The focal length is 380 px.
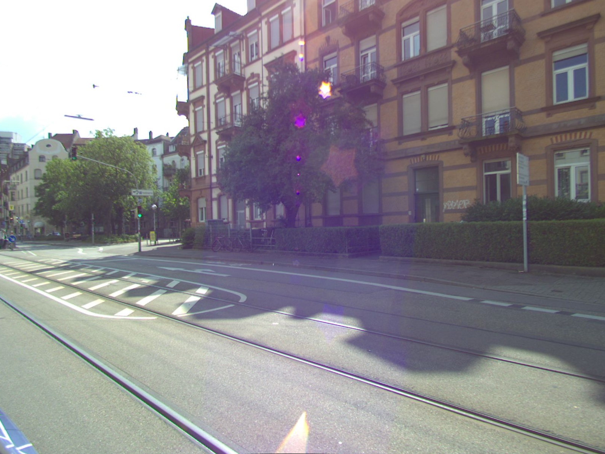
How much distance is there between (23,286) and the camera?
10542 mm

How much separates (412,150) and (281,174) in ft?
22.9

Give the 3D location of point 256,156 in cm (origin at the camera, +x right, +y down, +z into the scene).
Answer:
(-203, -303, 1650)

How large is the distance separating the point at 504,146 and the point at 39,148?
87.9 m

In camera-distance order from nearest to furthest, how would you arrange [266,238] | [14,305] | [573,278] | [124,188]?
1. [14,305]
2. [573,278]
3. [266,238]
4. [124,188]

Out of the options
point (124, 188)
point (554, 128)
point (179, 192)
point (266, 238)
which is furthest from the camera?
point (124, 188)

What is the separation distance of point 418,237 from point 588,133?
7.53m

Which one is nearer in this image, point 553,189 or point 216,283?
point 216,283

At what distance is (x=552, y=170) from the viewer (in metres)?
14.6

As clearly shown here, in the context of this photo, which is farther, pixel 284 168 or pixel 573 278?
pixel 284 168

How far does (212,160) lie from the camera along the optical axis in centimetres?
3021

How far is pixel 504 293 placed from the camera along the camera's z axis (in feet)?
25.5

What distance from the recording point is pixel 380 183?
19.5 m

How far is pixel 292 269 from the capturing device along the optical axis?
1287cm

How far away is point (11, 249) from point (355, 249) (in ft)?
110

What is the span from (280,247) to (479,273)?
9524 millimetres

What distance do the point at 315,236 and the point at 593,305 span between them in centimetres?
1043

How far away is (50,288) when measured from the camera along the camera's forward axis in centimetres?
1003

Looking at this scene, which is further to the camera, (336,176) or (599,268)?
(336,176)

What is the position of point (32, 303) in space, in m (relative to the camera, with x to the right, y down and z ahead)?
(-5.71, 1.58, 7.84)

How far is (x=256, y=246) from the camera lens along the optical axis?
760 inches

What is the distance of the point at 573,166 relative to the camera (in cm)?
1428

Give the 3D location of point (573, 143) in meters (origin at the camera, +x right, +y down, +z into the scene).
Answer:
(9.91, -2.96, 14.07)
